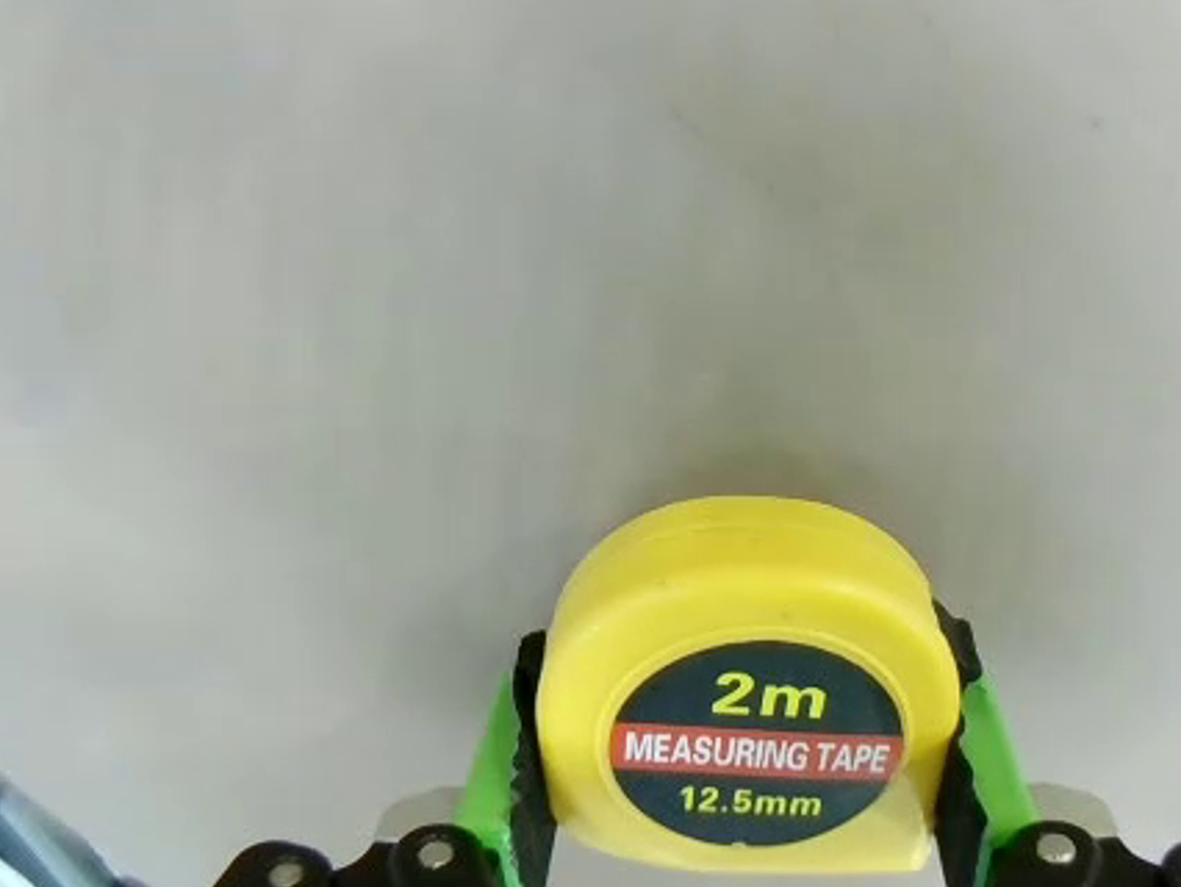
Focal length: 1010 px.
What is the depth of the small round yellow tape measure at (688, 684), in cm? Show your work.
Physical size: about 5.1 cm
Endpoints: (541, 684), (957, 684)
Size in the image = 957 - 541 = 416 px
Depth = focal length * physical size / size in the image = 1010 * 5.1 / 416 = 12.4 cm
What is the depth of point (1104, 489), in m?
0.165
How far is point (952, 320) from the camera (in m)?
0.154
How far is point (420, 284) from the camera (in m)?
0.151
